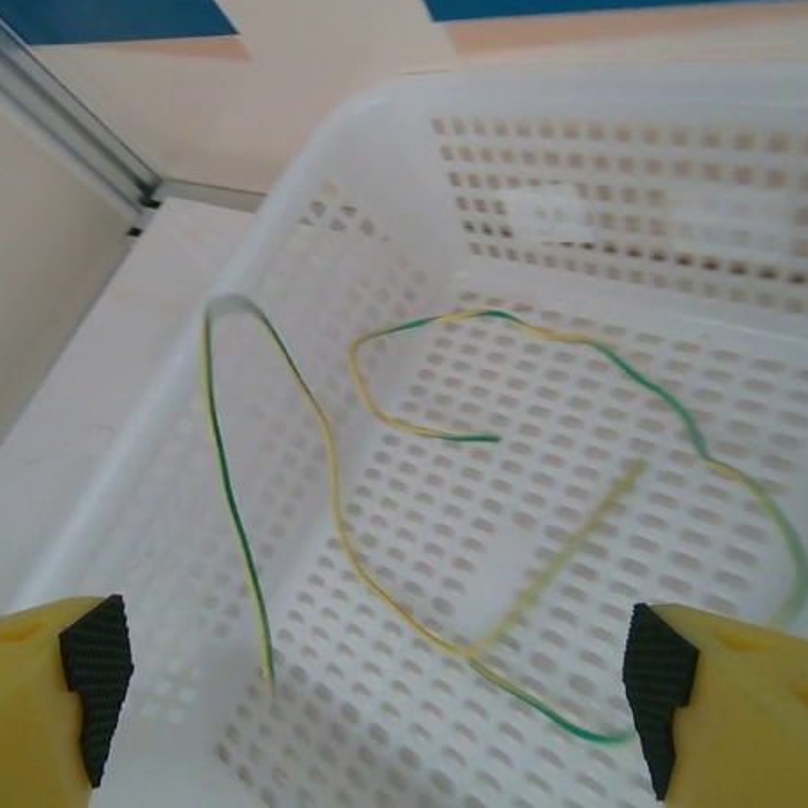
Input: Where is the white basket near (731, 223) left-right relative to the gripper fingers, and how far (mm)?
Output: right by 129
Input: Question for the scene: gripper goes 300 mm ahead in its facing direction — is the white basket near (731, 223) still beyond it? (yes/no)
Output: no
